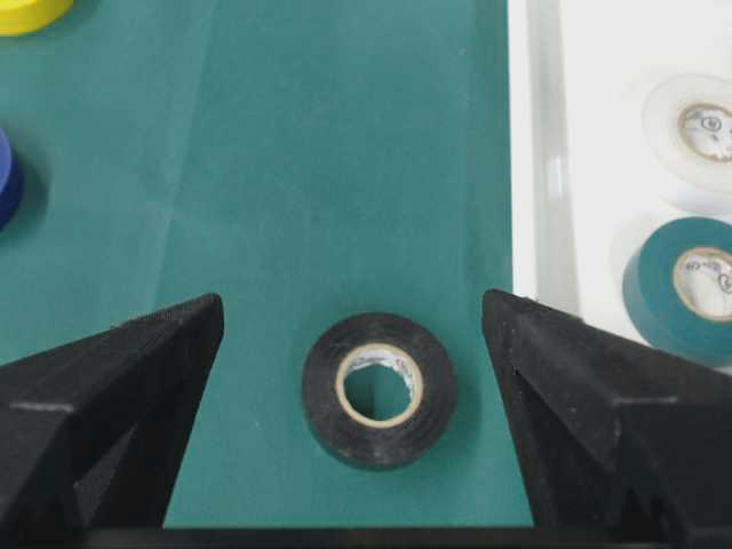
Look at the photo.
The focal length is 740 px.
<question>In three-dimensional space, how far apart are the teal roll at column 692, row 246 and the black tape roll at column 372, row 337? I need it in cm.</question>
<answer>~16 cm</answer>
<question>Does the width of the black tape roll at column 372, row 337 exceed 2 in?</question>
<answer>Yes</answer>
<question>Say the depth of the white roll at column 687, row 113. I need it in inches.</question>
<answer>~15 in</answer>
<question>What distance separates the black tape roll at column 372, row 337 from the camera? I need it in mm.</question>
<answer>~320 mm</answer>
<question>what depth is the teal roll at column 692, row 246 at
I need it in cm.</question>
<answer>~35 cm</answer>
